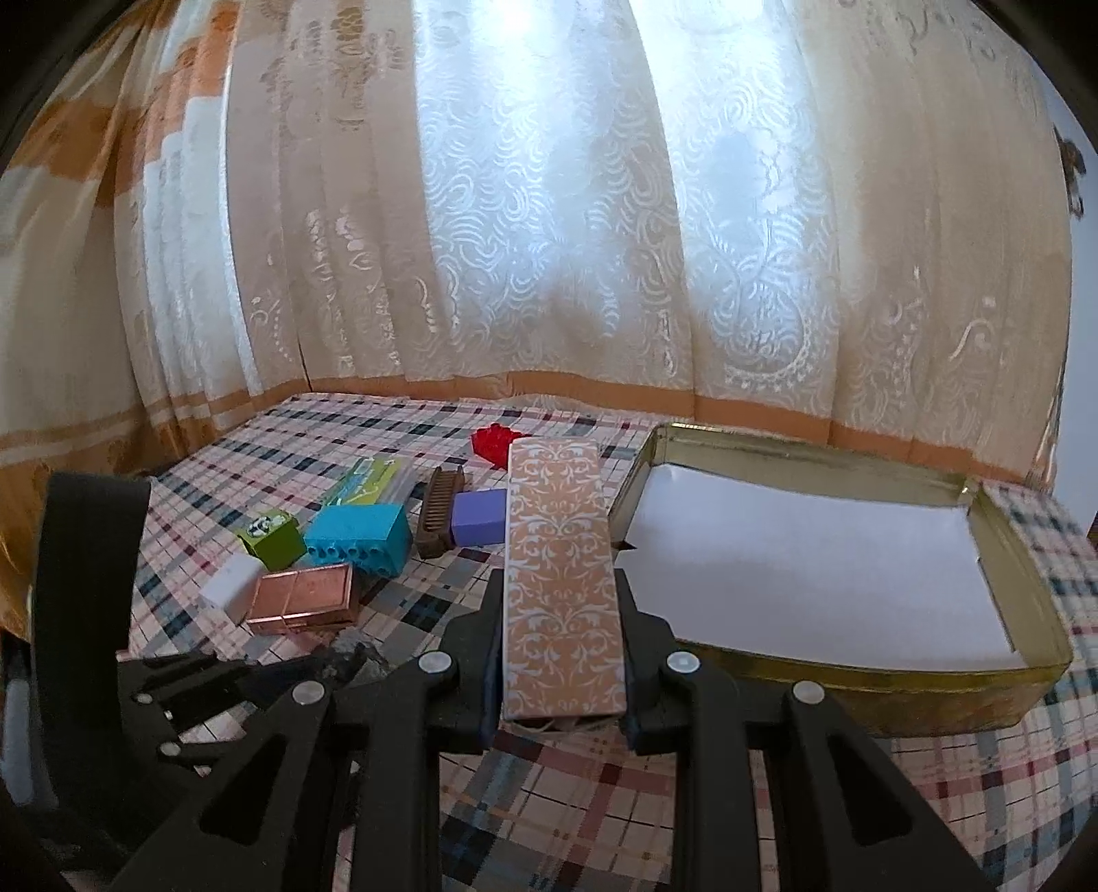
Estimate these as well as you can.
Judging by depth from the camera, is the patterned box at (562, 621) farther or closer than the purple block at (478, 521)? Closer
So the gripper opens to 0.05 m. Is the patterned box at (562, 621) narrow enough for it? Yes
